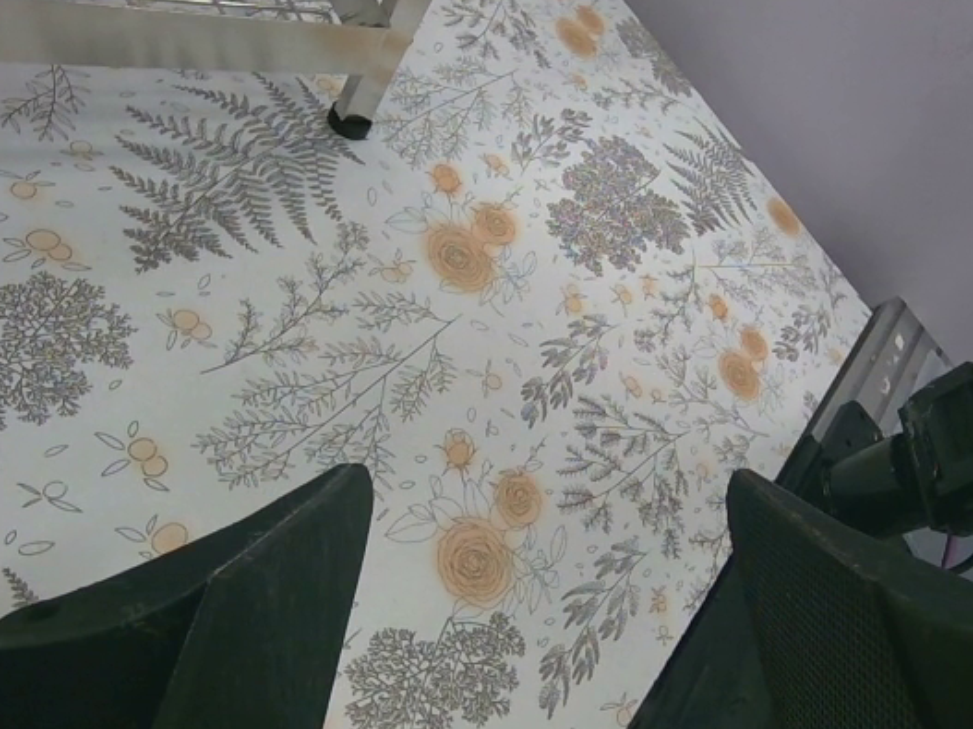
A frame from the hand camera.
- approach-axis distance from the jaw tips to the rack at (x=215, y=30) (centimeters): 21.6
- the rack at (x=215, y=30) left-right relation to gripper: left
